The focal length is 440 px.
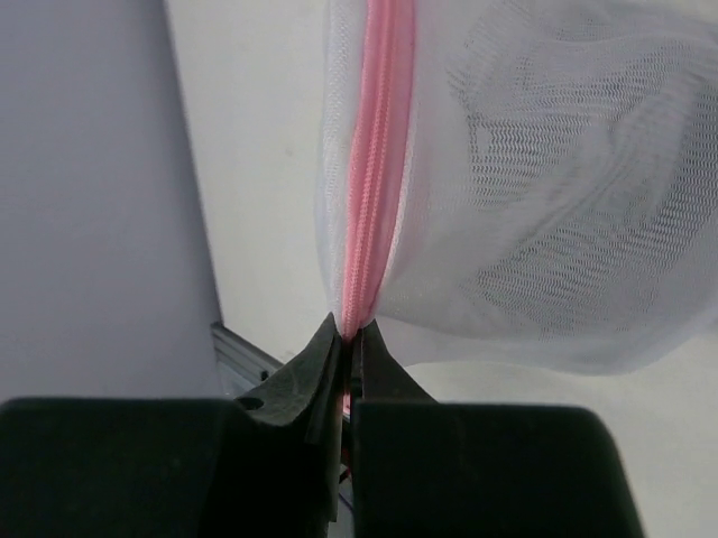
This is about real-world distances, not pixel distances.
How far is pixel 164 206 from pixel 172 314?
0.572ft

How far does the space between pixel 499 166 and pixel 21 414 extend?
26.9 centimetres

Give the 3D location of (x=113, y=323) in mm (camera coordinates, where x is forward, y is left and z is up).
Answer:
(640, 372, -83)

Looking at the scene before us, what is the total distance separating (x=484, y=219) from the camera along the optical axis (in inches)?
10.85

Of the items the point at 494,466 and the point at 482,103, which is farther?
the point at 482,103

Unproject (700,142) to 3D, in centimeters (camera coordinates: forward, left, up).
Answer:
(23.3, -17.8, 6.6)

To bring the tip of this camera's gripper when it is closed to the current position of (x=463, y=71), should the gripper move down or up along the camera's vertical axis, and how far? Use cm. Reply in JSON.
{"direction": "up", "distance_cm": 13.6}

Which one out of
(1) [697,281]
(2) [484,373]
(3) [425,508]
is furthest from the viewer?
(2) [484,373]

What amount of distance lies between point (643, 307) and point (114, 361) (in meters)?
0.680

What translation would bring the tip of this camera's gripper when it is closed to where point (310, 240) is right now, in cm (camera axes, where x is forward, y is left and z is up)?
(35.0, 6.0, 4.8)

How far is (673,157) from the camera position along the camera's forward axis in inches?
9.55

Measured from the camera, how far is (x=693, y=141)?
23.5cm

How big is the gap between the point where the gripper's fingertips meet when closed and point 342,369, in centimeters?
5.6

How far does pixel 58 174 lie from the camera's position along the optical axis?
0.543 metres

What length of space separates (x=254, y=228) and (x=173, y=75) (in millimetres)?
254

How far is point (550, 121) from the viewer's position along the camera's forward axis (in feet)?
0.858

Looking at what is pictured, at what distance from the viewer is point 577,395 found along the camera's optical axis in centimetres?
33.5

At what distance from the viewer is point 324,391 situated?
3.26 inches

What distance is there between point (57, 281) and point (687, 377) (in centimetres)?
67.9

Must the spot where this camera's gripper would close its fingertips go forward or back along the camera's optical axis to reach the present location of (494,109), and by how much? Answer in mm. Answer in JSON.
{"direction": "forward", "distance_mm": 118}

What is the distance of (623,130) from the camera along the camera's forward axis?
25.1 cm

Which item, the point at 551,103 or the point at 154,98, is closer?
the point at 551,103

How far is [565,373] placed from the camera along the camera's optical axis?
13.18 inches

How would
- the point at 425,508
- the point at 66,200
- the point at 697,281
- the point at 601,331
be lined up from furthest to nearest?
the point at 66,200
the point at 601,331
the point at 697,281
the point at 425,508

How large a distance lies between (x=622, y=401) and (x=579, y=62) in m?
0.231

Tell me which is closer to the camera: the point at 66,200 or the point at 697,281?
the point at 697,281

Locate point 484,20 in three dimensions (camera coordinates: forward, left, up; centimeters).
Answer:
(26.4, -7.0, 14.9)
